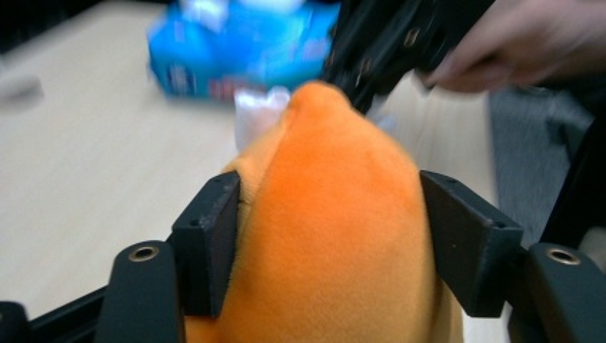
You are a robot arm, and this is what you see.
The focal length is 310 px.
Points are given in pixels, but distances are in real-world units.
The straight-line distance between point (403, 170) and point (432, 163) is 8 inches.
The Euclidean distance from point (183, 280) to point (456, 145) measures 11 inches.
In camera coordinates, point (403, 170) has a depth of 4 inches.
Point (378, 170) appears at a camera distance of 4 inches.
The distance from point (465, 156) to point (378, 170) is 9 inches.
Looking through the camera, point (432, 163) is about 11 inches away.
In the comparison between point (508, 35) and point (456, 145), the closer to the camera is point (508, 35).
The depth of point (183, 280) is 3 inches.
